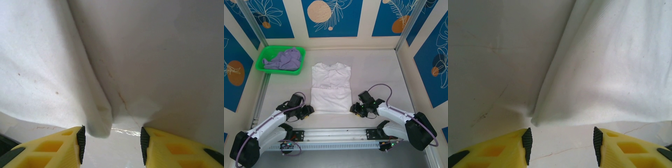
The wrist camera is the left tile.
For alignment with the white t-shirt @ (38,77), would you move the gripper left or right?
Left, judging by the image.

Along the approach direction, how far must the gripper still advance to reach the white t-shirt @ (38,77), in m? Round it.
About 0.04 meters, forward only.

